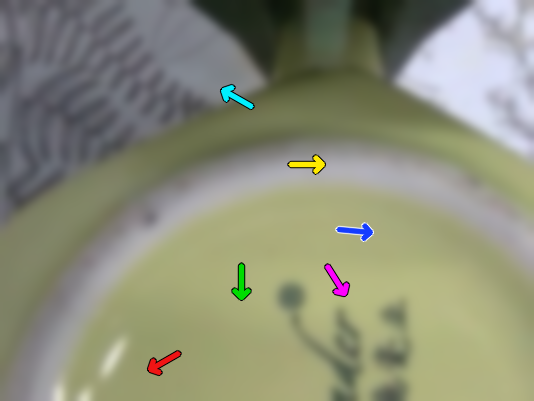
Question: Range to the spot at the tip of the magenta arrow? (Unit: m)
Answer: 0.072

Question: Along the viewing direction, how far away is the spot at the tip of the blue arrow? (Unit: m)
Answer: 0.072

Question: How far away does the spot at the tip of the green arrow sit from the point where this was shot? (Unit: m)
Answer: 0.072

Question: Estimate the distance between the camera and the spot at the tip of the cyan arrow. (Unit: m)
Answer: 0.170

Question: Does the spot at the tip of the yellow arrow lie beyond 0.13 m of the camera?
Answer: no

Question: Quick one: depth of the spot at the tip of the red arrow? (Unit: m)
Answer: 0.072

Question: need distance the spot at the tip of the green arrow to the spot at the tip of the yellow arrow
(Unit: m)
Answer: 0.017

